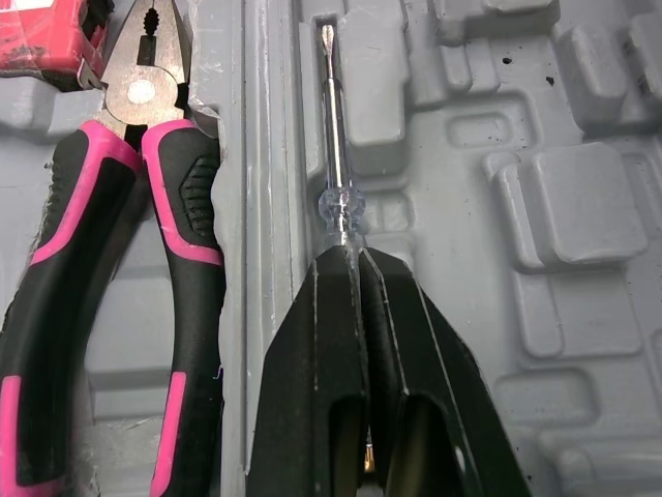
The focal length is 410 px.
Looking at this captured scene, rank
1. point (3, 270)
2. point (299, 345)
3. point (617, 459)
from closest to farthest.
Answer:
point (299, 345) < point (617, 459) < point (3, 270)

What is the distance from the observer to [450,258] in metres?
0.10

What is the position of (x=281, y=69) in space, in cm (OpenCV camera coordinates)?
(-1.4, -5.1, 11.6)

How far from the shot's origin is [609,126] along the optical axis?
108 mm

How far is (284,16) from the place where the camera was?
0.12 m

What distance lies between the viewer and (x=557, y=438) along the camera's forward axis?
0.294 ft

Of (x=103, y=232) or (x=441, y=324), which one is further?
(x=103, y=232)

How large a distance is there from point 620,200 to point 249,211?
90 millimetres

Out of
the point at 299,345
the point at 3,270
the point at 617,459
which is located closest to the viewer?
the point at 299,345

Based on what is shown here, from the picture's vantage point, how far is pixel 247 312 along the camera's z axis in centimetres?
9.8

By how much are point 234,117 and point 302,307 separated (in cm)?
6.7

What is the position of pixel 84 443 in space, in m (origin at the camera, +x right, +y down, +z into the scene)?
(-0.063, 0.050, 0.101)

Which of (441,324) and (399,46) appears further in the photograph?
(399,46)

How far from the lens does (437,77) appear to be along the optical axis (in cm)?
11.6

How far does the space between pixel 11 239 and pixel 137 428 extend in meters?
0.07

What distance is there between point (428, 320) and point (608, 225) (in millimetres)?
56

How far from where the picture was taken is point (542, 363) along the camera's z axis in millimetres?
94

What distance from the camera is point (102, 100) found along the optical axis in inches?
5.02

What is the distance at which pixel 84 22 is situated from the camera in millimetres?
131

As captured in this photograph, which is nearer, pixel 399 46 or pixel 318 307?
pixel 318 307

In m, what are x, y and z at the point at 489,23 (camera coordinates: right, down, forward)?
(0.047, -0.066, 0.117)

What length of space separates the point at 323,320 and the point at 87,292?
0.08 meters

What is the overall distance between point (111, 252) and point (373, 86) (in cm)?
8.9
